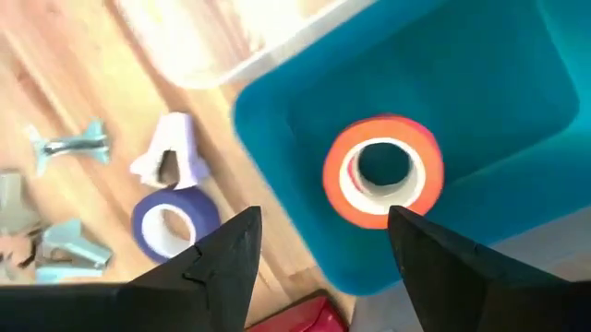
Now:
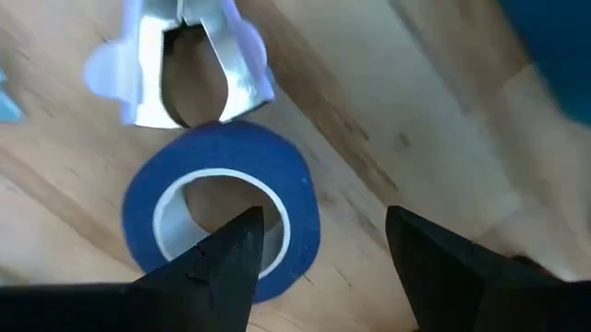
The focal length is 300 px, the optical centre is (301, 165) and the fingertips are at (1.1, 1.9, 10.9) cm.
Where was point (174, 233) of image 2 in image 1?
[150, 228]
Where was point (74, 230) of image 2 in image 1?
[114, 214]
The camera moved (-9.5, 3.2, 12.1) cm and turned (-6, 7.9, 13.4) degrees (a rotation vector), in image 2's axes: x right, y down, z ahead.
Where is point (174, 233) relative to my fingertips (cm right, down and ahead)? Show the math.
Same point in image 1: (150, 228)
Lens distortion: small
Corrected for the turn = (150, 228) rotated by (6, -7.9, -13.4) degrees = (115, 240)
Parallax in x = 115 - 174 = -59 px
Pixels from centre = 115 - 301 = -186 px
Depth = (focal length * move right - pixels from centre * move ahead) / parallax = (300 * (-9.5) - (-186) * 12.1) / (-59) = (-2850 - (-2250.6)) / (-59) = -599.4 / (-59) = 10.2 cm
Right of the camera = (x - centre x) * depth / focal length = (174 - 301) * 10.2 / 300 = -4.3 cm
Down from the camera = (y - centre y) * depth / focal length = (233 - 165) * 10.2 / 300 = 2.3 cm
Offset = (right, down, depth) - fingertips = (-4.3, 2.3, 10.2) - (1.1, 1.9, 10.9) = (-5.4, 0.4, -0.7) cm
Between the fingers? no
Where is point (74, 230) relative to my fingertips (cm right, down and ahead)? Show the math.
Same point in image 1: (114, 214)
Lens distortion: small
Corrected for the turn = (114, 214) rotated by (6, -7.9, -13.4) degrees = (71, 236)
Parallax in y = 236 - 230 = 6 px, too small to triangulate
Estimated depth ~ 11.7 cm
Right of the camera ~ -9.0 cm
Down from the camera ~ 2.6 cm
Offset = (right, down, depth) - fingertips = (-9.0, 2.6, 11.7) - (1.1, 1.9, 10.9) = (-10.1, 0.7, 0.8) cm
Between the fingers? no
